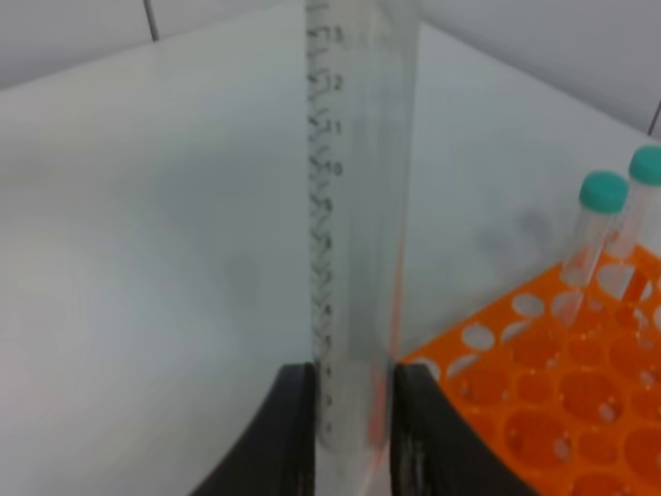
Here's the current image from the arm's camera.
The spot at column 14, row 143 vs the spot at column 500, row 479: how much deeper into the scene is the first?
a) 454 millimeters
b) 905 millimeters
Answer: a
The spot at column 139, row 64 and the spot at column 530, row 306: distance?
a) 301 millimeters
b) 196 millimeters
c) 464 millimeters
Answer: c
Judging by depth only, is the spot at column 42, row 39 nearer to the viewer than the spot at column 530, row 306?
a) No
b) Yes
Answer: a
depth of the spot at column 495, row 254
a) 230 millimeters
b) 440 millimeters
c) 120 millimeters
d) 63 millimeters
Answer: b
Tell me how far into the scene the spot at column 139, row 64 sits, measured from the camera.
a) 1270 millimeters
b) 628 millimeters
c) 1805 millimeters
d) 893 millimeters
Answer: b
